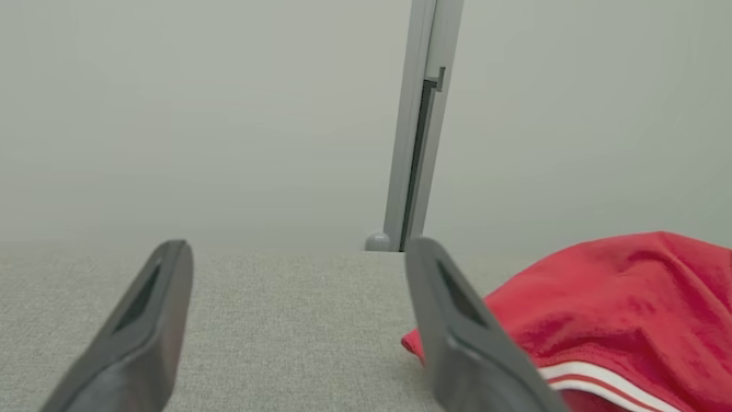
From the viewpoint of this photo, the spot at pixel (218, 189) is 80.5 cm away.
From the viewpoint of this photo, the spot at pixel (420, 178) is 84.4 cm away.
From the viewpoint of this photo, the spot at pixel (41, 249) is 45.4 cm away.
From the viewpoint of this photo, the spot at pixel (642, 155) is 85.5 cm away.
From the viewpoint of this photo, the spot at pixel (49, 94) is 72.3 cm away.
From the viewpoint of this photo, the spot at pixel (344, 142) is 80.3 cm away.
